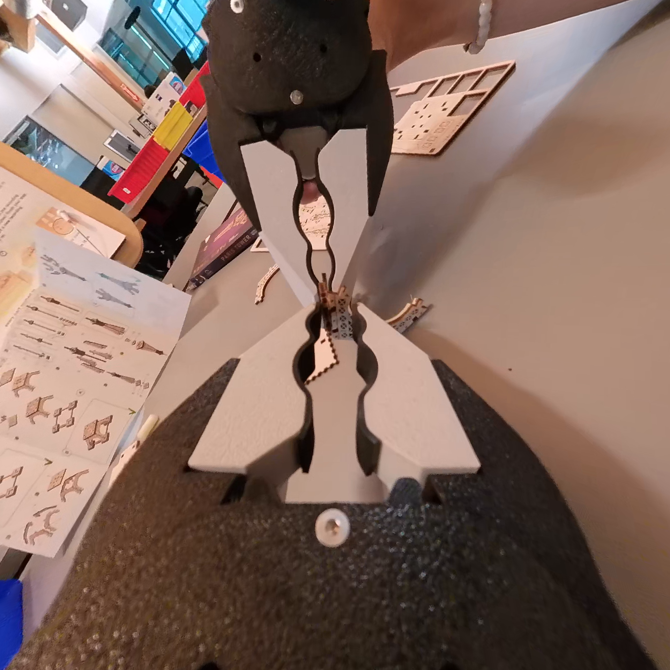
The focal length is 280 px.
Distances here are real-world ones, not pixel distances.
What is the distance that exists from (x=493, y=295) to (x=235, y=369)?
0.436ft

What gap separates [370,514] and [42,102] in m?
8.17

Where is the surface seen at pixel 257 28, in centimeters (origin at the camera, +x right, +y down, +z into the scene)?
(-3.4, -13.6, 12.4)

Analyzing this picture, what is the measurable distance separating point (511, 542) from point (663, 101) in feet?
0.72

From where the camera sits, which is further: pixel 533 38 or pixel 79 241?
pixel 79 241

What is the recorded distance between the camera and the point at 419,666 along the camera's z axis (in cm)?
3.7

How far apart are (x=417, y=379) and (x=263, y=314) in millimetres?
219

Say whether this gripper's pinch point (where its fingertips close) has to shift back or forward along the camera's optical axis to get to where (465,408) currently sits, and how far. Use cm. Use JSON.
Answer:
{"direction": "back", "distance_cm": 7.4}

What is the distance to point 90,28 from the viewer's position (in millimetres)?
4649

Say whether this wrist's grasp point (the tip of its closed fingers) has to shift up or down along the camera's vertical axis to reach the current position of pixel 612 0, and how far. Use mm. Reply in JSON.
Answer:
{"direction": "up", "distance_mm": 176}

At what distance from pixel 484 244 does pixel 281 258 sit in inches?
4.64

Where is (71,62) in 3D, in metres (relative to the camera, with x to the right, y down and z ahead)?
(-4.624, -4.771, 4.930)

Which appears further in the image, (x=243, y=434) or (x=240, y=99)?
(x=240, y=99)

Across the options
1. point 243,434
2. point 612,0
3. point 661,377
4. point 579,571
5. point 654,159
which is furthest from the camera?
point 612,0

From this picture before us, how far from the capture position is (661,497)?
0.09 meters

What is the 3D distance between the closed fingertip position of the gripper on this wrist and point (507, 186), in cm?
13.3

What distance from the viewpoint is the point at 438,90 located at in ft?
0.89

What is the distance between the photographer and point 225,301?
352mm

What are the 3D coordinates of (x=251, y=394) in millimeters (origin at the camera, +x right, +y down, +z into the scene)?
(-24, 17, 82)

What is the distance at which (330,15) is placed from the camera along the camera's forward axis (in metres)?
0.12

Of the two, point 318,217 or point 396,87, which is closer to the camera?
point 318,217

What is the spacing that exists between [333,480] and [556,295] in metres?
0.14

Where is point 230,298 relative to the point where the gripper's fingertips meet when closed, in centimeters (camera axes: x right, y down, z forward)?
(-12.9, -3.1, 19.4)

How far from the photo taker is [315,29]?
125 mm

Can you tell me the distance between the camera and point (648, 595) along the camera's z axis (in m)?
0.08

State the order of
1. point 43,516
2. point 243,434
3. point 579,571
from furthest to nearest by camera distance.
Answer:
point 43,516 → point 243,434 → point 579,571

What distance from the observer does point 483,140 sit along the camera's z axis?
20.4cm
